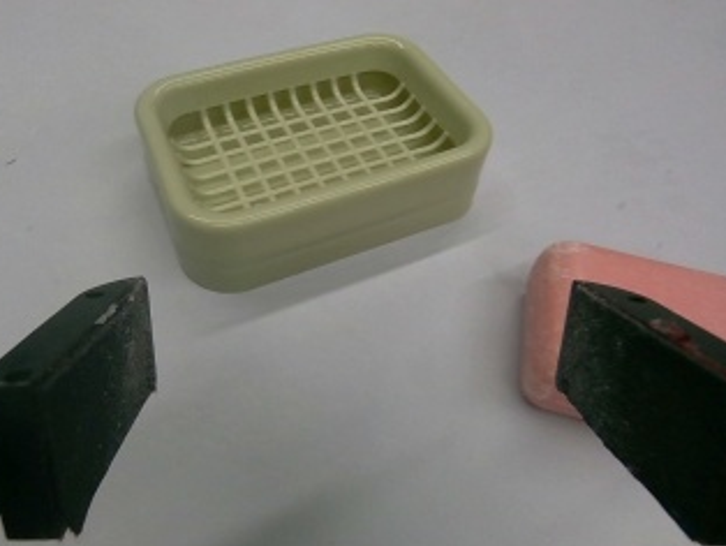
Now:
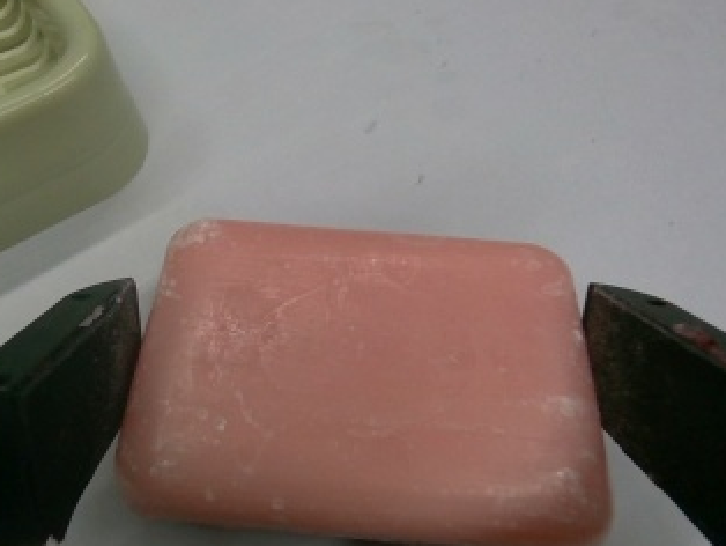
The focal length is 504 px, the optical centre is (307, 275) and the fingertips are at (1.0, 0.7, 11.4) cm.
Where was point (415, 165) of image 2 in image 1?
[655, 235]
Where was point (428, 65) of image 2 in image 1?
[658, 171]
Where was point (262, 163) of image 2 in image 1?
[550, 217]
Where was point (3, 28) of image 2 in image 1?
[393, 107]
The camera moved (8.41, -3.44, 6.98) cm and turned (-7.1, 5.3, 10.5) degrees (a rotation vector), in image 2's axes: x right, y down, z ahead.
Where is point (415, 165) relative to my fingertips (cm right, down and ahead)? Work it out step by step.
In image 1: (655, 235)
Lens distortion: small
Without the rotation = (655, 235) rotated by (7.1, -5.3, -10.5) degrees = (580, 118)
Shift in x = 580 - 415 = 165 px
Pixels from centre = 580 - 307 = 273 px
Depth = (focal length · move right - pixels from centre · move ahead) / shift = (504 · 8.41 - 273 · 6.98) / 165 = (4238.64 - 1905.54) / 165 = 2333.1 / 165 = 14.1 cm
Right of the camera = (x - centre x) · depth / focal length = (415 - 307) · 14.1 / 504 = 3.0 cm
Down from the camera = (y - centre y) · depth / focal length = (165 - 275) · 14.1 / 504 = -3.1 cm
From the fingertips = (right, down, depth) - fingertips = (3.0, -3.1, 14.1) - (1.0, 0.7, 11.4) = (2.0, -3.8, 2.7) cm
Between the fingers? no
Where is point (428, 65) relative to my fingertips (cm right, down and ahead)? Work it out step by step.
In image 1: (658, 171)
Lens distortion: small
Without the rotation = (658, 171) rotated by (7.1, -5.3, -10.5) degrees = (576, 54)
Shift in x = 576 - 428 = 148 px
Pixels from centre = 576 - 307 = 269 px
Depth = (focal length · move right - pixels from centre · move ahead) / shift = (504 · 8.41 - 269 · 6.98) / 148 = (4238.64 - 1877.62) / 148 = 2361.02 / 148 = 16.0 cm
Right of the camera = (x - centre x) · depth / focal length = (428 - 307) · 16.0 / 504 = 3.8 cm
Down from the camera = (y - centre y) · depth / focal length = (65 - 275) · 16.0 / 504 = -6.7 cm
From the fingertips = (right, down, depth) - fingertips = (3.8, -6.7, 16.0) - (1.0, 0.7, 11.4) = (2.8, -7.4, 4.6) cm
Between the fingers? no
